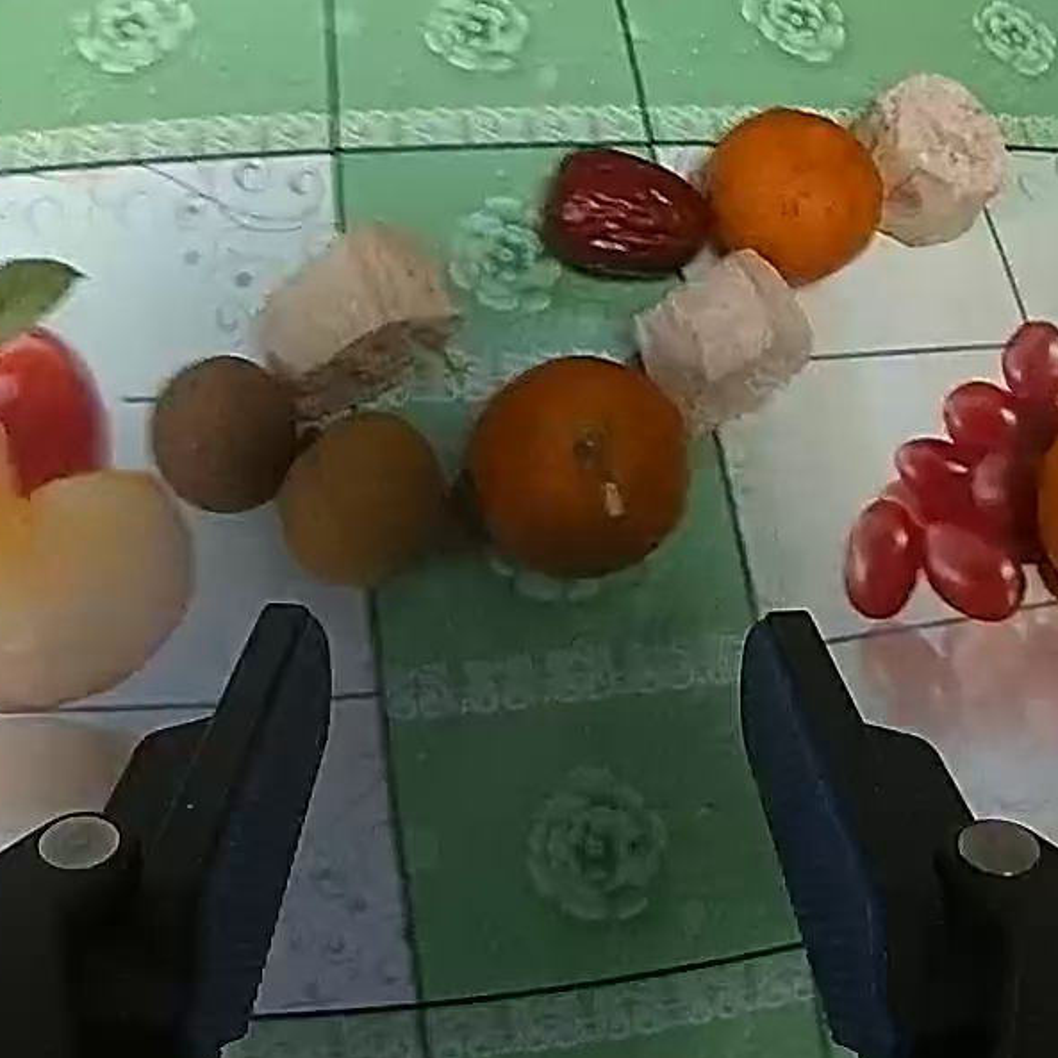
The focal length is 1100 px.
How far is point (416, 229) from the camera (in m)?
0.188
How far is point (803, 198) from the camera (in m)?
0.175
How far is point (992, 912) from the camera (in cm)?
6.8
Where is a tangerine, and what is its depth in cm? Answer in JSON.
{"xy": [577, 466], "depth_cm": 14.4}
